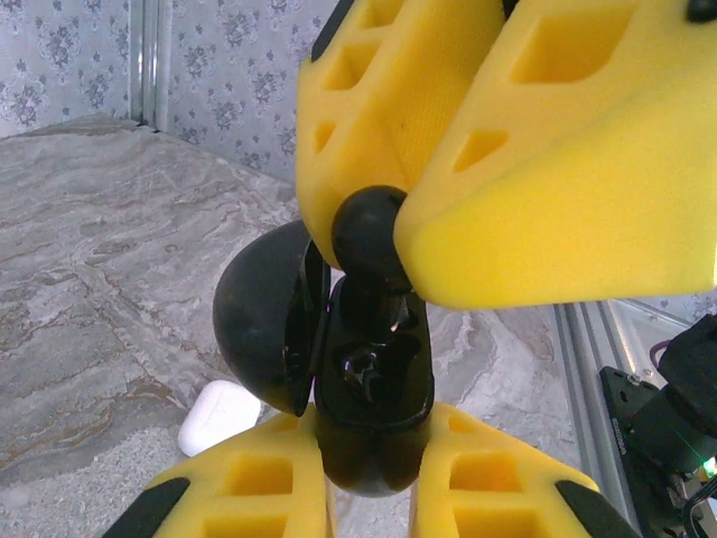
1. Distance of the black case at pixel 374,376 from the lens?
7.5 cm from the camera.
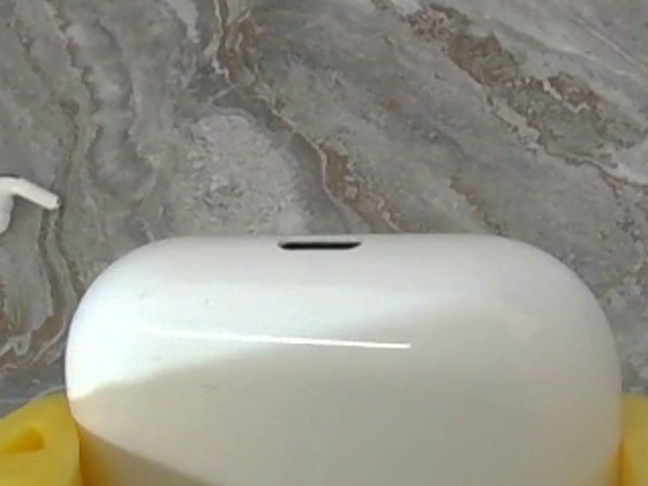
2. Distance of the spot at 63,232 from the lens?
31.4 cm from the camera.
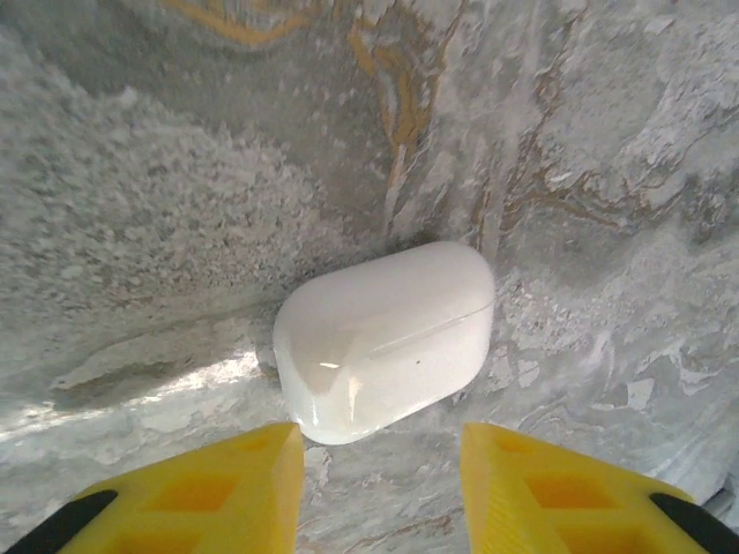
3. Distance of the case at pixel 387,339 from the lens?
10.2 cm from the camera.
